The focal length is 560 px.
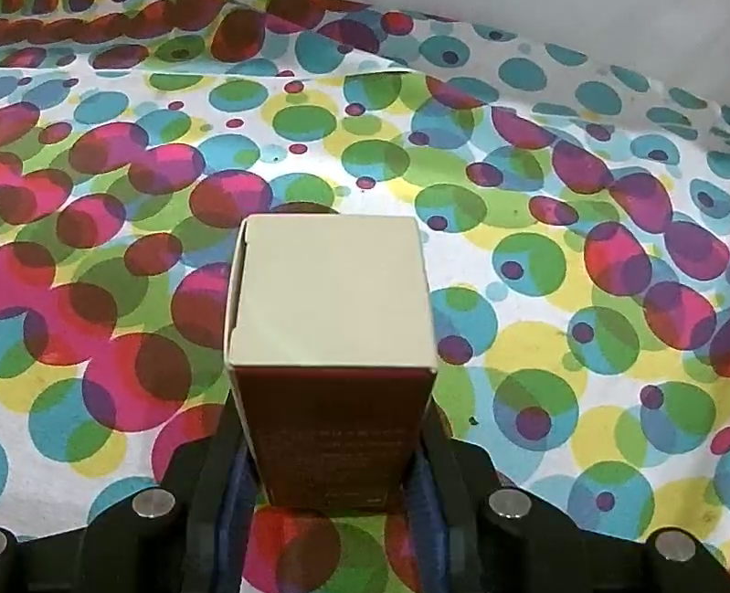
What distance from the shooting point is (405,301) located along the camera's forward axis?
0.08 meters

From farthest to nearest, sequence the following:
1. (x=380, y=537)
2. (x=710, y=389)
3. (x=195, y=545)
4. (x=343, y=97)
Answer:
(x=343, y=97), (x=710, y=389), (x=380, y=537), (x=195, y=545)

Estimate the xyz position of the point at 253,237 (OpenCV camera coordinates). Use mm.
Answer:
(-17, -9, 83)

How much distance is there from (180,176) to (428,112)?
0.323 ft

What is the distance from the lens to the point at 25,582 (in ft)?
0.21

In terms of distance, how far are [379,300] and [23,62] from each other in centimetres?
26.1

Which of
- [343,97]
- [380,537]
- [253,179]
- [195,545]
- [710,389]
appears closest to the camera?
[195,545]

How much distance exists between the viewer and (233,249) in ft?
0.55

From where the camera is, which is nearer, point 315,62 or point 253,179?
point 253,179

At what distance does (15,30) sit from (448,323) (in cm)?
29.2

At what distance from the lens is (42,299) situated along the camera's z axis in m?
0.15

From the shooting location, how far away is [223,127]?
0.20m

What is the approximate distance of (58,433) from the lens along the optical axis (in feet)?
0.42

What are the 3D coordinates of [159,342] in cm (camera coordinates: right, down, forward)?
(-5.6, 1.3, 14.7)

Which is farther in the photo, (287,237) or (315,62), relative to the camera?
(315,62)

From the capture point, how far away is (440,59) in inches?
9.72

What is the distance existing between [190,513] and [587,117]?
228 mm

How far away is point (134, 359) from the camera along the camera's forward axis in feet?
0.47

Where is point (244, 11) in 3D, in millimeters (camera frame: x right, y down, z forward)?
(-55, -133, 235)

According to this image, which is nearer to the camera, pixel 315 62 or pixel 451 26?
pixel 315 62

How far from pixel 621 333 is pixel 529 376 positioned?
0.04m

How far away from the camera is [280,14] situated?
0.25 m

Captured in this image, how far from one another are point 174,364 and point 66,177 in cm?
9.4
